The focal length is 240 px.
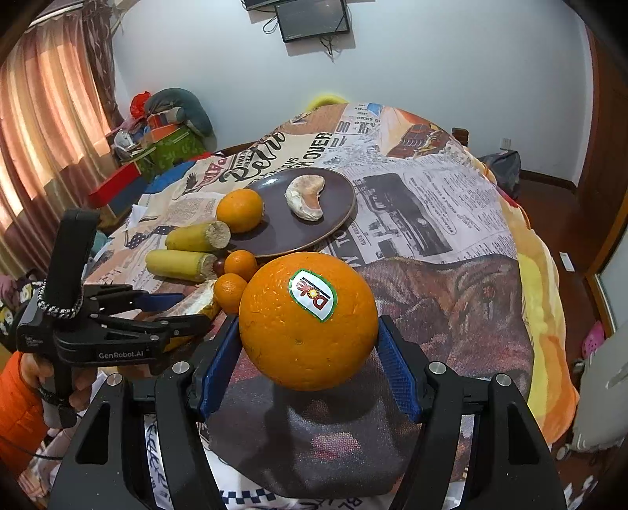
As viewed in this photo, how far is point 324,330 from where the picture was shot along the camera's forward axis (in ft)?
0.292

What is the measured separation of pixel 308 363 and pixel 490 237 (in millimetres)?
278

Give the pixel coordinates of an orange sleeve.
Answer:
[24, 392]

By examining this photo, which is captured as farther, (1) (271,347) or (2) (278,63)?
(2) (278,63)

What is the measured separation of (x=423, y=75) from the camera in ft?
3.285

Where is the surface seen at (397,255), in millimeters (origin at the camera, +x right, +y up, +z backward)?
(90, 5, -229)

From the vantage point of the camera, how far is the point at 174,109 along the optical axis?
4.191ft

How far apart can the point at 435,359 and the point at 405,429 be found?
6.2 centimetres

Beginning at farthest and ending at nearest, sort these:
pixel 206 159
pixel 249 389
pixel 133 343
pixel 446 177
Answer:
1. pixel 206 159
2. pixel 446 177
3. pixel 249 389
4. pixel 133 343

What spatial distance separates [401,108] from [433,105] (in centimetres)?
21.8

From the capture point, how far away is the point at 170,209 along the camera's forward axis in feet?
1.439

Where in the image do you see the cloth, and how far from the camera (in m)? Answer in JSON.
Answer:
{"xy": [432, 220], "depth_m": 0.271}

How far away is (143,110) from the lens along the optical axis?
135.8 centimetres

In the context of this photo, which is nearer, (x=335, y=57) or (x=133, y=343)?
(x=133, y=343)

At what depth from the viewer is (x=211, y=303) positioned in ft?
0.699

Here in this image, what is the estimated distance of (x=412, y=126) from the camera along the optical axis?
0.529m

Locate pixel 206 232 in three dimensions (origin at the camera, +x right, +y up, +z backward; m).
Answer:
(-0.110, 0.031, -0.249)

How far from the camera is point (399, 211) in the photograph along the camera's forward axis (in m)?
0.281

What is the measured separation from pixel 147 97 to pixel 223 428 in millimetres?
2234

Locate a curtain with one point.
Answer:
(47, 118)
